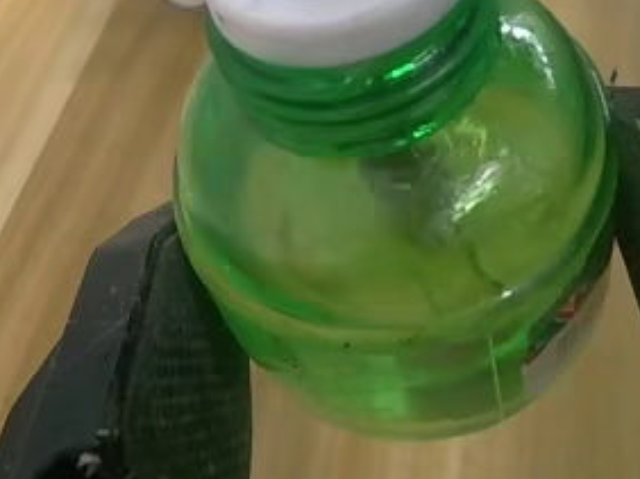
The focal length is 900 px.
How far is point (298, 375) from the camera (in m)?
0.083
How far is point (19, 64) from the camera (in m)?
0.318
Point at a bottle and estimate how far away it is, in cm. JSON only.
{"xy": [396, 160], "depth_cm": 7.6}
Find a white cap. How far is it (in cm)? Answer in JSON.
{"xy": [350, 23], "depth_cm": 6.6}
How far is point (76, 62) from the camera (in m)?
0.321
